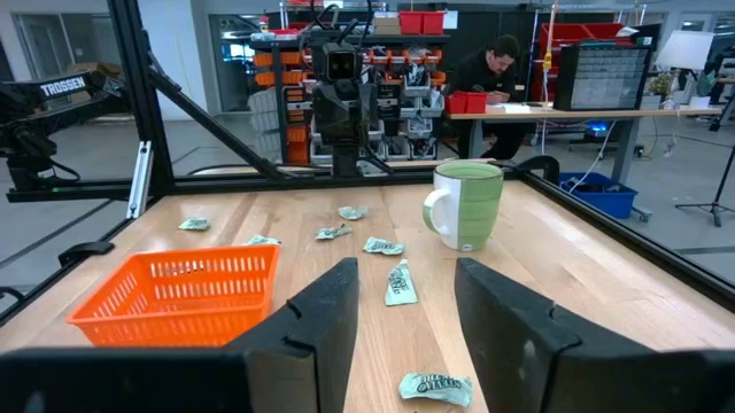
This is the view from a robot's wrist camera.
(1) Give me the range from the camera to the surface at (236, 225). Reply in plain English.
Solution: The estimated depth of the surface at (236, 225) from the camera is 58.4cm.
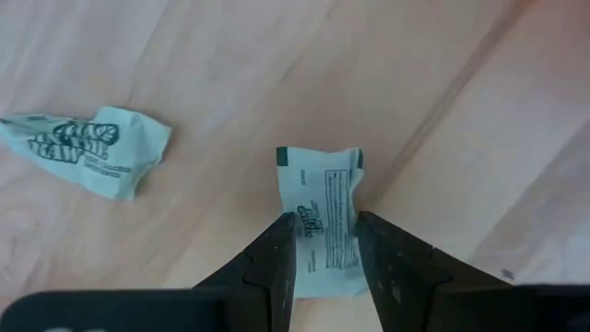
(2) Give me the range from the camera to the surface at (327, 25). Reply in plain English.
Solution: The estimated depth of the surface at (327, 25) from the camera is 10.1cm.
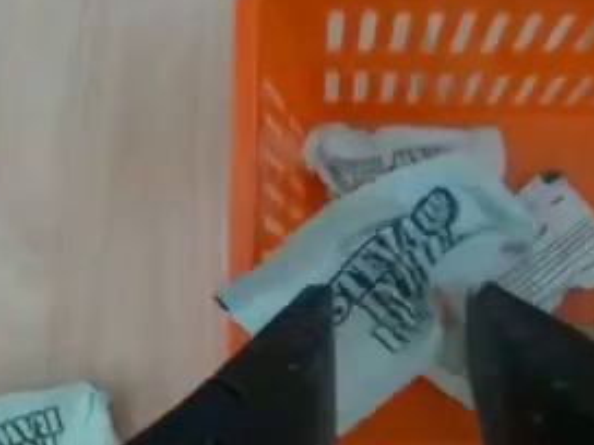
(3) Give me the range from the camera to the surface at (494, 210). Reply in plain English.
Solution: The estimated depth of the surface at (494, 210) from the camera is 12.3cm.
